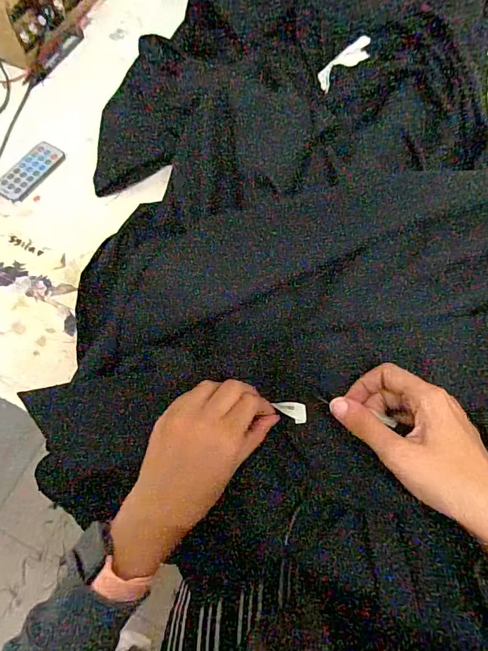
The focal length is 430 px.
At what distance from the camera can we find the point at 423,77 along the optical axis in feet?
1.420

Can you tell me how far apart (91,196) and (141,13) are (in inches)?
12.40

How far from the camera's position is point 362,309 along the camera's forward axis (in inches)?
15.74

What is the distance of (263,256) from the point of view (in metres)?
0.423

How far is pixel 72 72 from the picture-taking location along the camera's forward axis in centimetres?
56.9

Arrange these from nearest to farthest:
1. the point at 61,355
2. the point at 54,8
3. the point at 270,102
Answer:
the point at 61,355 → the point at 270,102 → the point at 54,8

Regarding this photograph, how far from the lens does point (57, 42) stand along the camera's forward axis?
1.894 ft

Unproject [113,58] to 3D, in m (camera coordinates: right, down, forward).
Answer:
(-0.177, -0.362, 0.585)

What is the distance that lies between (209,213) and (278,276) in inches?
3.71

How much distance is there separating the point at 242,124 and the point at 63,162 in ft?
0.718

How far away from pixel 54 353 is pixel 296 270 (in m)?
0.251

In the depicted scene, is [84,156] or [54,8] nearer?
[84,156]

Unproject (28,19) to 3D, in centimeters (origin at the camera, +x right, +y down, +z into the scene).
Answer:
(-27.6, -39.1, 55.0)

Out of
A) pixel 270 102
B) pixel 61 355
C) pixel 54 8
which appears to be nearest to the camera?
pixel 61 355

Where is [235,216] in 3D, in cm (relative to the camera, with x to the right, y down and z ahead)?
(-0.9, -10.9, 43.0)

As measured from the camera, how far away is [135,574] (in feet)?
0.999

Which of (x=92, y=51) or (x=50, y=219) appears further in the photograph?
(x=92, y=51)

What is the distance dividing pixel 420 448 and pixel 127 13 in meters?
0.672

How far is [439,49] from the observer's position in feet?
1.444

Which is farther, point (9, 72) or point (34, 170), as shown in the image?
point (9, 72)

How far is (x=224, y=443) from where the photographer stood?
321mm

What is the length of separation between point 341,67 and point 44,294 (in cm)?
39.0

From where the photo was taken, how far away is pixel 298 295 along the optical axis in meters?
0.415
